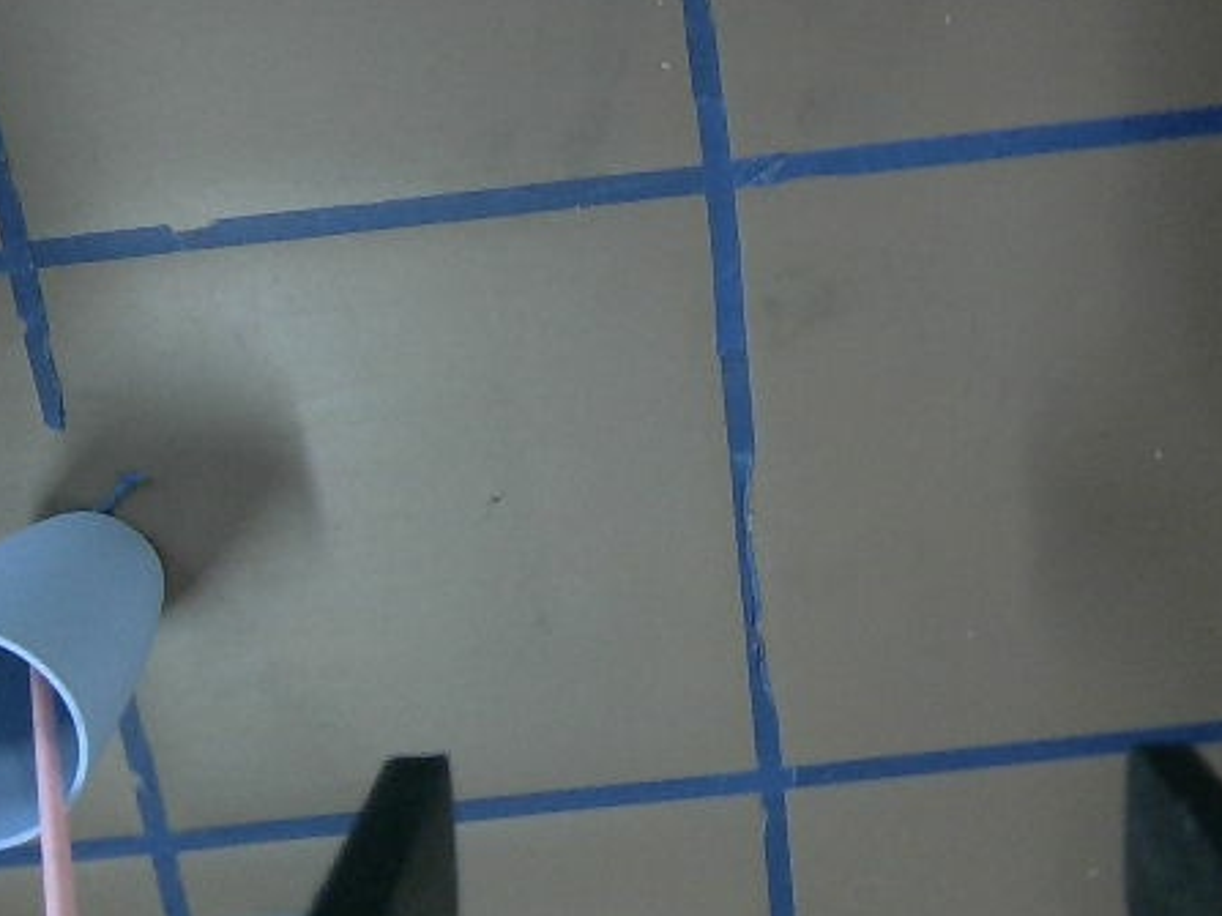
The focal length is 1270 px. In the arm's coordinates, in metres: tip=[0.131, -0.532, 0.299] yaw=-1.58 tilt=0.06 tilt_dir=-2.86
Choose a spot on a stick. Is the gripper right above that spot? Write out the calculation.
Stick: at (47, 769)
Spot straight below the gripper: (708, 352)
Gap right in the picture ≈ -0.204 m
Gap up in the picture ≈ -0.106 m
Picture right, in the arm's axes = (cos(yaw), sin(yaw)) = (cos(-1.58), sin(-1.58)) = (-0.009, -1.000)
Picture up, in the arm's axes = (-sin(yaw), cos(yaw)) = (1.000, -0.009)
Move = gap right · picture right + gap up · picture up = -0.204 · (-0.009, -1.000) + (-0.106) · (1.000, -0.009) = (-0.104, 0.205) m
Goal = tip + move = (0.131, -0.532) + (-0.104, 0.205) = (0.027, -0.327) m
Length of the move = √((-0.104)² + 0.205²) = 0.230 m
Lined up (within 0.02 m)? 0.230 ≥ 0.02, so no
